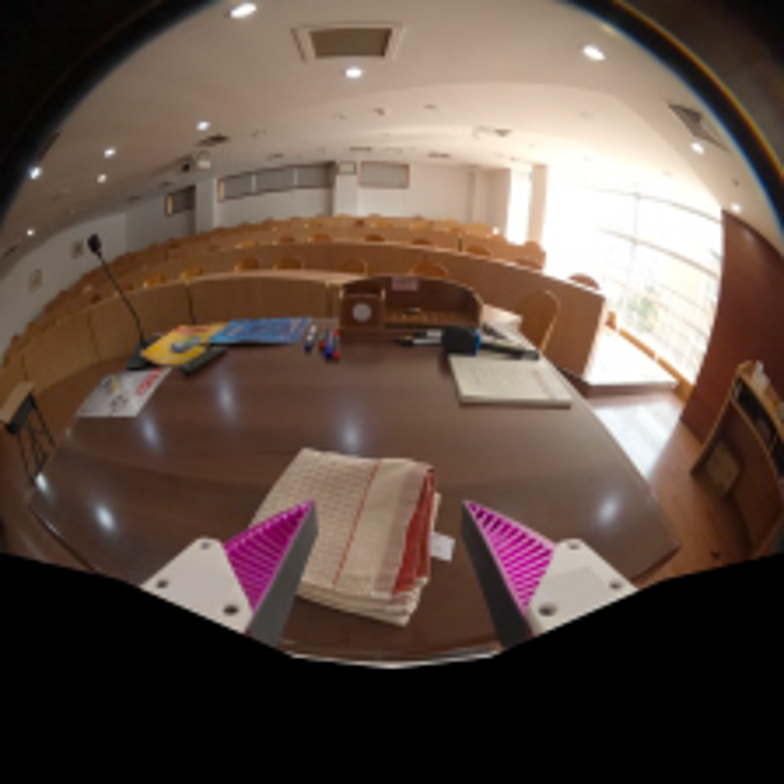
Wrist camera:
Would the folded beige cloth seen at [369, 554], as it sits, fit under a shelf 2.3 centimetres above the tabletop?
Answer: nope
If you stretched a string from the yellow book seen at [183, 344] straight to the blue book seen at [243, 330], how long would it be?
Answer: Around 19.5 centimetres.
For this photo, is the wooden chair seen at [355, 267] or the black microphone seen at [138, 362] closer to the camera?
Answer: That would be the black microphone.
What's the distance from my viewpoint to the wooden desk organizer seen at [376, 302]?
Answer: It's about 79.8 centimetres away.
